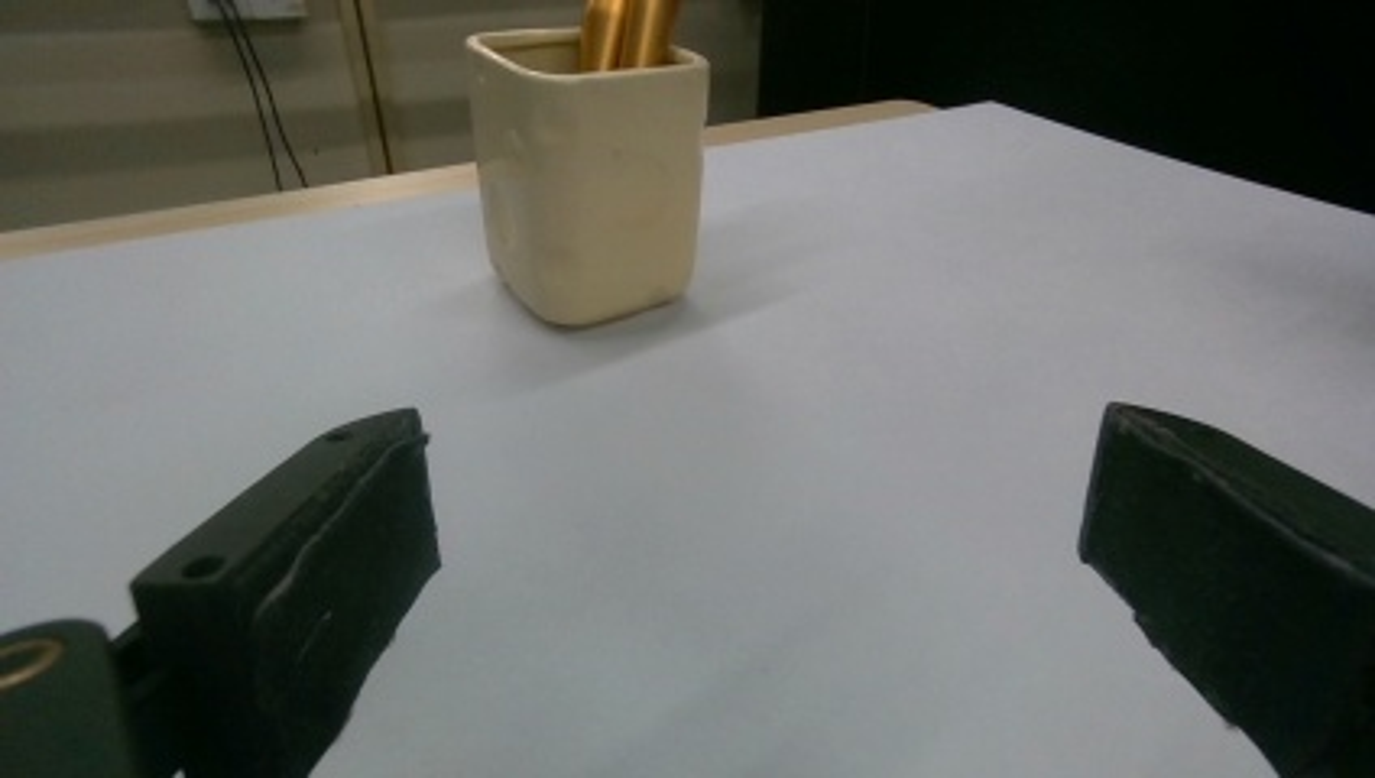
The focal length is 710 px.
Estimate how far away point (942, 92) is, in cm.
131.1
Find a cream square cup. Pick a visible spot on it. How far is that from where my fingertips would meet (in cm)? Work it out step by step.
Where the fingertips would meet: at (748, 435), depth ~ 11.4 cm
Cream square cup: at (585, 137), depth ~ 26.0 cm
Forward = object depth - fingertip depth = 26.0 - 11.4 = 14.6 cm
Right of the fingertips ~ -4.8 cm
Down from the fingertips ~ -10.1 cm
Straight-line distance = sqrt(forward**2 + right**2 + down**2) = sqrt(14.6**2 + (-4.8)**2 + (-10.1)**2) = 18.4 cm
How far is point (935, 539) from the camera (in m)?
0.230
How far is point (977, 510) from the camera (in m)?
0.242
